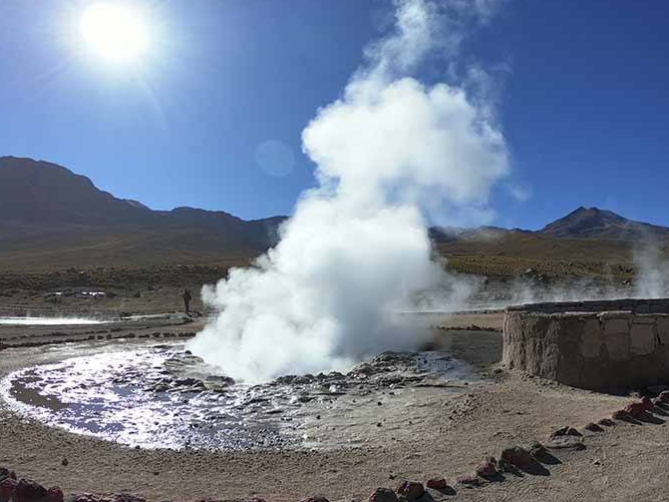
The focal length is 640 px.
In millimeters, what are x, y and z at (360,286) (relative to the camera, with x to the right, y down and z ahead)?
(753, 1023, 18043)

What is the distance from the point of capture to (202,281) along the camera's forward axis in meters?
48.7

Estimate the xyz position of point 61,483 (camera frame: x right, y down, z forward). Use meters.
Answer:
(-2.57, 2.21, 6.33)

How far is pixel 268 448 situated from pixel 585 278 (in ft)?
147

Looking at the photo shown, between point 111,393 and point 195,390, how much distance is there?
149cm

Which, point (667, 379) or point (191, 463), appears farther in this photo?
point (667, 379)

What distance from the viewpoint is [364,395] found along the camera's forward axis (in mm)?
10763

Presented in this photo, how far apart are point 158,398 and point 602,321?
7453mm

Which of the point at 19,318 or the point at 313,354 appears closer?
the point at 313,354

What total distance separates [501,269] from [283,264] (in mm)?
41686

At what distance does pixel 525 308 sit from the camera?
15097 mm

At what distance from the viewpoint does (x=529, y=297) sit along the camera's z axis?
39.2 meters

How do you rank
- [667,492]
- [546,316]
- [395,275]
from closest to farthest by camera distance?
[667,492] → [546,316] → [395,275]

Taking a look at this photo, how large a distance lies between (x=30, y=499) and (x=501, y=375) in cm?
812

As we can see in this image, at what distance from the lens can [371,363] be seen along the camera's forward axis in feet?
44.4

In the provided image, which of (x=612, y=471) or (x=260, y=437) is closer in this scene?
(x=612, y=471)

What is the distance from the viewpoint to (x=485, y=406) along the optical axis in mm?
8968

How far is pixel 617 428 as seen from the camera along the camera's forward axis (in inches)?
264

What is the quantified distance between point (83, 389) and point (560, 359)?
27.9ft

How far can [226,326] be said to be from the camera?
1873cm

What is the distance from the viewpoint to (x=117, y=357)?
16.3m

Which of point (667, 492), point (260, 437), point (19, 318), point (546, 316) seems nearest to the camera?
point (667, 492)

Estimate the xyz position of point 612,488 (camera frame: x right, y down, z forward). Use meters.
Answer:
(2.29, 1.96, 5.07)
